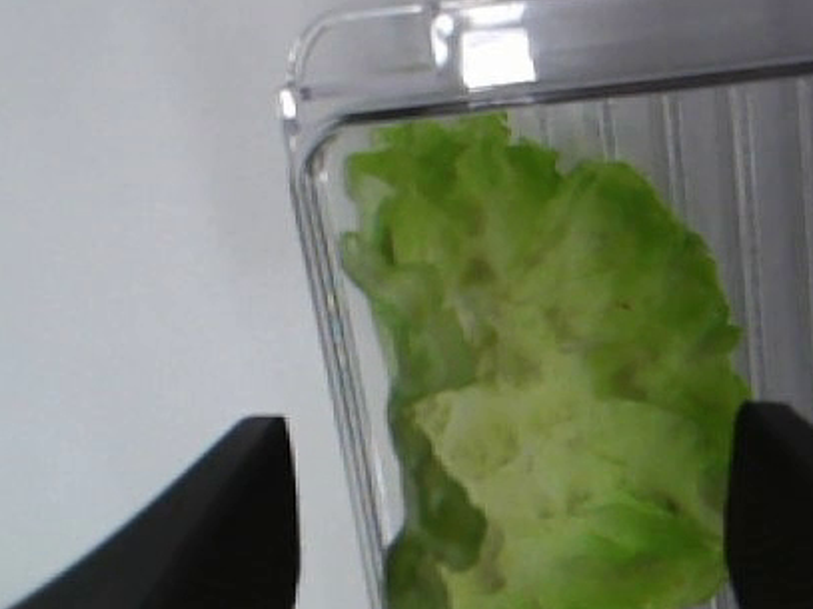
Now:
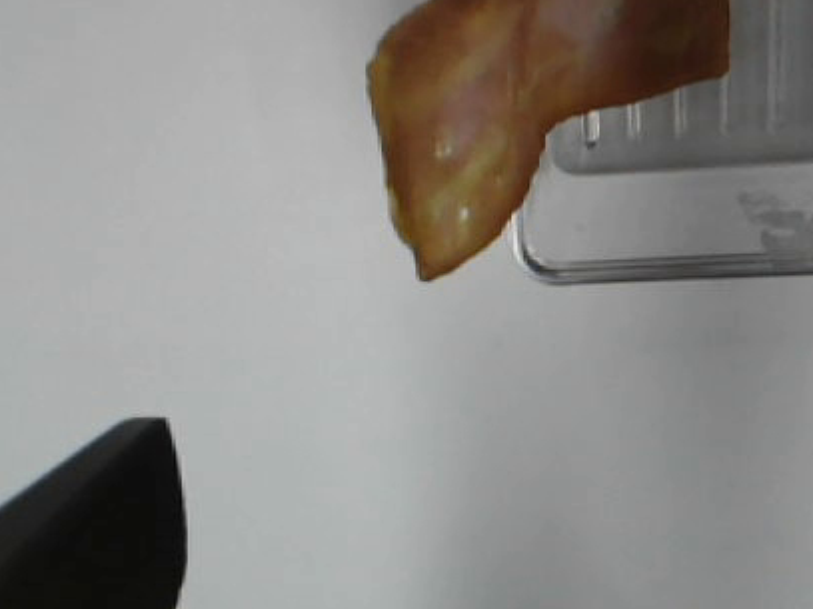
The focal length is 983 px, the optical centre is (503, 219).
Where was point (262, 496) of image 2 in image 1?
out of view
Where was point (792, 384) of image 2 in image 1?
out of view
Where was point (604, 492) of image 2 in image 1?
out of view
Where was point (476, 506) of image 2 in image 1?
out of view
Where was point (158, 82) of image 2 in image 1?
out of view
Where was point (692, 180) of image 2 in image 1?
out of view
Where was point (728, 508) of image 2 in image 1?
out of view
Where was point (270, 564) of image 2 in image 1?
out of view
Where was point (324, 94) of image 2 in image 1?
out of view
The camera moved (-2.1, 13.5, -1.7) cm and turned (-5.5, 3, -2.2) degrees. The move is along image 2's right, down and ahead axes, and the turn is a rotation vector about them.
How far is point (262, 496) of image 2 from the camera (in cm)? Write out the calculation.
Match in image 1: out of view, so can't triangulate
Depth ≈ 27.9 cm
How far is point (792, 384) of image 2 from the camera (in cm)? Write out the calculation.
Match in image 1: out of view, so can't triangulate
Depth ≈ 25.8 cm
